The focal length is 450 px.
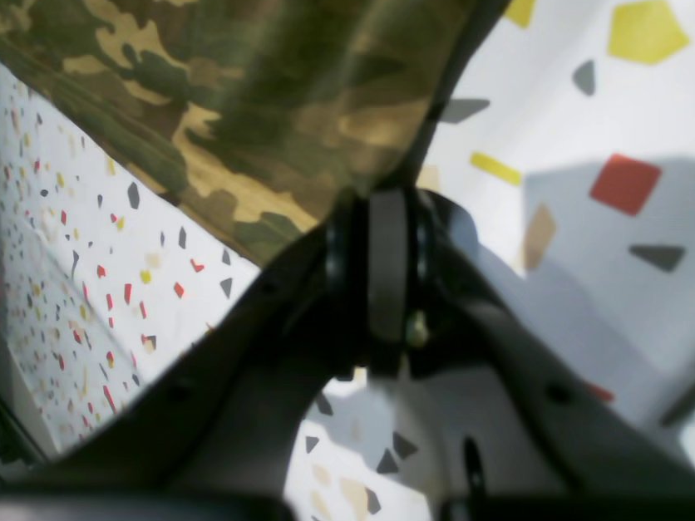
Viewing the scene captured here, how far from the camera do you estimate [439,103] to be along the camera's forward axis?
0.363 feet

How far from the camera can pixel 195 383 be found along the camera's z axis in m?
0.066

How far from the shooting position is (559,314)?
0.325ft

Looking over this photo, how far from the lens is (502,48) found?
0.097 m

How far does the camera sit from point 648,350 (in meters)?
0.088

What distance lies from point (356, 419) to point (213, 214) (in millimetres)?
105

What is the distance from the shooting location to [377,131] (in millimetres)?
123

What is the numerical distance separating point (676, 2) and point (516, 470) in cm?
8.4

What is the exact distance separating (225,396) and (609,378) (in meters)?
0.079

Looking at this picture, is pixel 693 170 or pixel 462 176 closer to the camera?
pixel 693 170

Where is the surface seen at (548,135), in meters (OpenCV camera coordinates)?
(0.043, -0.027, 0.094)

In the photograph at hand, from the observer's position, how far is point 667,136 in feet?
0.260

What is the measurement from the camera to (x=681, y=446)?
0.286 ft

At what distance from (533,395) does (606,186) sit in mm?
51

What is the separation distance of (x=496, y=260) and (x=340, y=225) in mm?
39

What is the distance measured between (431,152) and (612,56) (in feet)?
0.146

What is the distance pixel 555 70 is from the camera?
9.1 centimetres

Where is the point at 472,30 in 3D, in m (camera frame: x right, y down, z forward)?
(0.029, -0.053, 0.101)

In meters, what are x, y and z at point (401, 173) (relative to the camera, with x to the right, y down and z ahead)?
(0.015, -0.023, 0.119)
